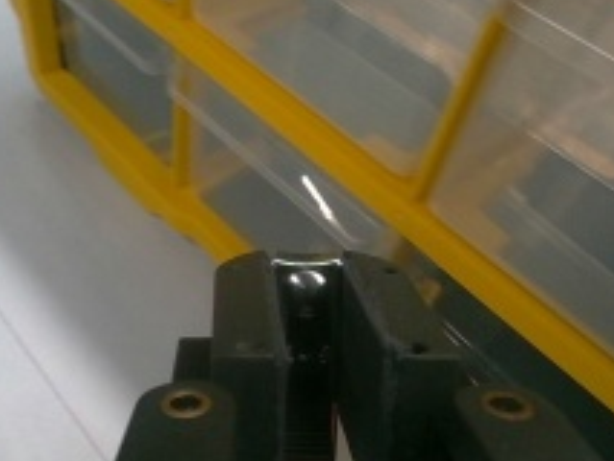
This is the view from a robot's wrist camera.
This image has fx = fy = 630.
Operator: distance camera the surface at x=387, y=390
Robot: 7.2 cm.
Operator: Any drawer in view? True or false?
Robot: True.
